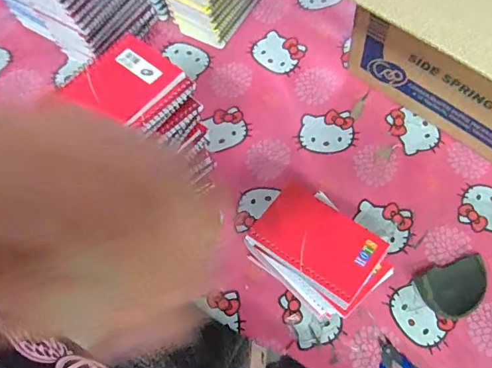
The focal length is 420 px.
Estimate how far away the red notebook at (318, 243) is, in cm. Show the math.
Endpoints: (268, 205), (370, 291)
Actual size ≈ 14.3 cm
Size in pixels = √((370 − 268)² + (291 − 205)²) = 133 px
Distance from the camera = focal length × actual size ÷ size in pixels = 420 × 14.3 ÷ 133 = 45.2 cm
